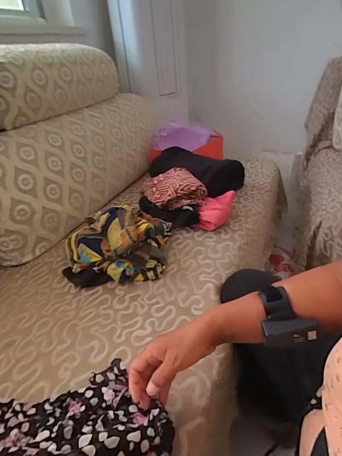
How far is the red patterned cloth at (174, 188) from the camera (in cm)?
93.5
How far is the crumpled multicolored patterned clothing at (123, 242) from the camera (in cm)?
80.1
